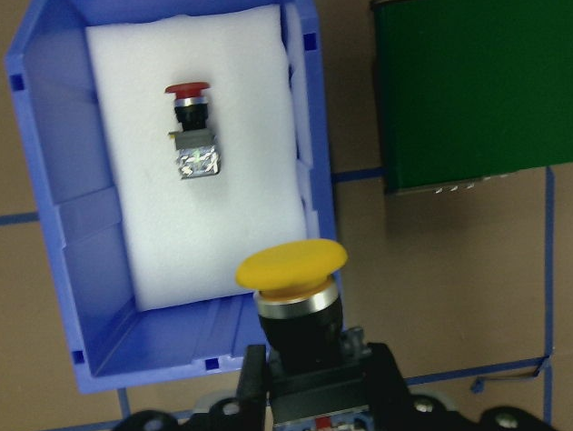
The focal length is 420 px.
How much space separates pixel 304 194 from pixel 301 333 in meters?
0.224

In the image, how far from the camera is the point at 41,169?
28.5 cm

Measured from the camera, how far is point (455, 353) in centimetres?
47.2

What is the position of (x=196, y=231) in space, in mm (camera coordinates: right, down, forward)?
(-86, 15, 404)

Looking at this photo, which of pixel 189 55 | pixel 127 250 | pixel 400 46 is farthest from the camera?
pixel 127 250

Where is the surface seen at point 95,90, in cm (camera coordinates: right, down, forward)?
(-17.0, -11.2, 37.8)

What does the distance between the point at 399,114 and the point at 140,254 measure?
26.9 cm

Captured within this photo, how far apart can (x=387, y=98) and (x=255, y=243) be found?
0.585ft

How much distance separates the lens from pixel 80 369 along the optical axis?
309 millimetres

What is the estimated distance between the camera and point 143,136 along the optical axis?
0.387 meters

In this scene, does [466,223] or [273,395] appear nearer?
[273,395]

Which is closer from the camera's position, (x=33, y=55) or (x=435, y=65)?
(x=33, y=55)

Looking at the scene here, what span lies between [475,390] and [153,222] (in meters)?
0.401

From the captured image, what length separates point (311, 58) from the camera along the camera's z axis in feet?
0.906

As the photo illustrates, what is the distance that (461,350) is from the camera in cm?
47.2

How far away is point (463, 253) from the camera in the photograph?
1.484 feet

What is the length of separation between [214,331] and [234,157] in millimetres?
157

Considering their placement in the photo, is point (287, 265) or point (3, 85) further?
point (3, 85)

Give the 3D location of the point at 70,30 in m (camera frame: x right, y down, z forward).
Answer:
(-0.176, -0.150, 0.343)

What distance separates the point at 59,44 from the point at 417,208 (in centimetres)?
35.5

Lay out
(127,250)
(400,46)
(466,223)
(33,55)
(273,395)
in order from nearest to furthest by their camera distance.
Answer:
(273,395)
(33,55)
(400,46)
(127,250)
(466,223)

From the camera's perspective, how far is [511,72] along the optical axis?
353 millimetres

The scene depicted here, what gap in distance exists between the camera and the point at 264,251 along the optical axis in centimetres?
16.7
